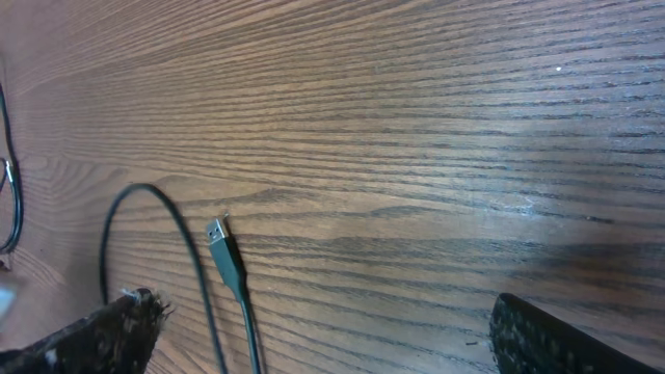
Next: the plug seen at <220, 236> or point <316, 330>, which is closer to the camera?
point <316, 330>

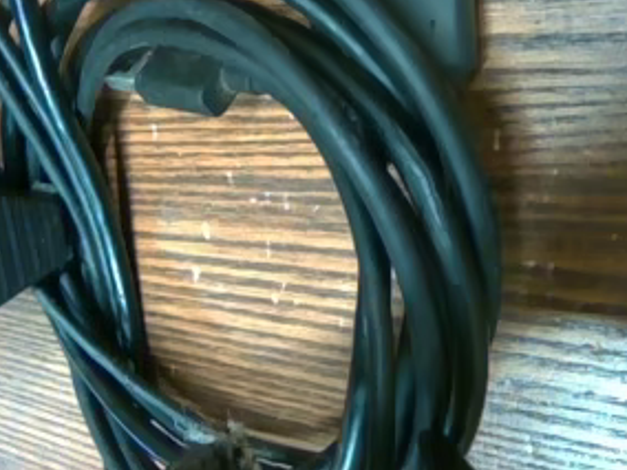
Next: point <73, 237> or point <25, 54>, which is closer to the camera?
point <25, 54>

